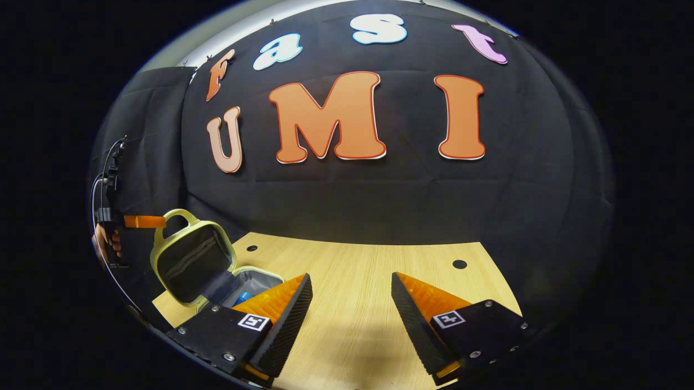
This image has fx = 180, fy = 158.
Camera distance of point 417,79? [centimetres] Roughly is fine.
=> approximately 37 centimetres
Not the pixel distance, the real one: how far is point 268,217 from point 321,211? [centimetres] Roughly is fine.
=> approximately 26 centimetres
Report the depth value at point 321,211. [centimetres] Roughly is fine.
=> approximately 63 centimetres
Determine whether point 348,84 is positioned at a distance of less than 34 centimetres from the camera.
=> no
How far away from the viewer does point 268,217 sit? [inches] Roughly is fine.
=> approximately 28 inches
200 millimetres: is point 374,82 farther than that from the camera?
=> yes
